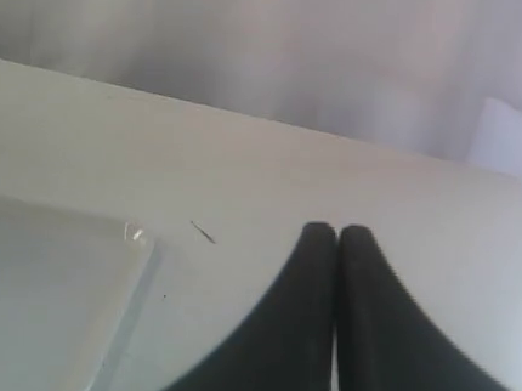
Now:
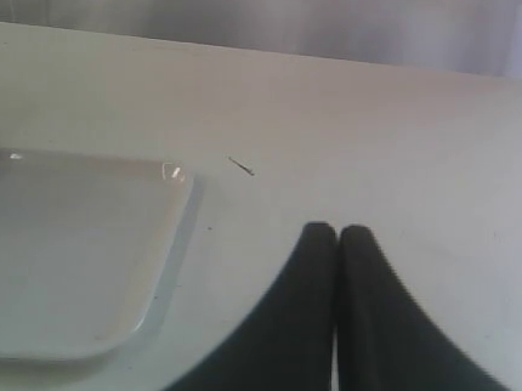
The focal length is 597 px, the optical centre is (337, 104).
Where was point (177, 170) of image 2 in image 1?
[139, 232]
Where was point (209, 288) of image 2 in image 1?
[157, 361]
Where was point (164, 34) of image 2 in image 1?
[142, 84]
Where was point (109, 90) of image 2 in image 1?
[81, 138]
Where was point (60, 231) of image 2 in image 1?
[15, 287]
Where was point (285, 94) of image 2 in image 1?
[255, 159]
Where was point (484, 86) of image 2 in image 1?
[447, 171]
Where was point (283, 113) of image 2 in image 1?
[250, 179]
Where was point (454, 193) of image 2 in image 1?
[407, 281]
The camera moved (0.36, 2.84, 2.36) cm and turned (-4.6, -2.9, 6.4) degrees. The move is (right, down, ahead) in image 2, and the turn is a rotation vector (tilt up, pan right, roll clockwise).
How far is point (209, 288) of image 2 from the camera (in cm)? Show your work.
In image 1: (157, 361)
Lens distortion: small
Corrected for the turn = (157, 361) rotated by (4.6, 2.9, -6.4) degrees = (220, 319)
Parallax in y = 319 - 288 = 31 px
Pixels from centre = 319 - 104 = 215 px
Depth = (focal length * move down - pixels from centre * move ahead) / parallax = (597 * 2.84 - 215 * 2.36) / 31 = (1695.48 - 507.4) / 31 = 1188.08 / 31 = 38.3 cm
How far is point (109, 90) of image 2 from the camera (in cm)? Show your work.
In image 1: (81, 138)
Lens distortion: small
Corrected for the turn = (81, 138) rotated by (4.6, 2.9, -6.4) degrees = (119, 116)
Parallax in y = 116 - 90 = 26 px
Pixels from centre = 116 - 104 = 12 px
Depth = (focal length * move down - pixels from centre * move ahead) / parallax = (597 * 2.84 - 12 * 2.36) / 26 = (1695.48 - 28.32) / 26 = 1667.16 / 26 = 64.1 cm
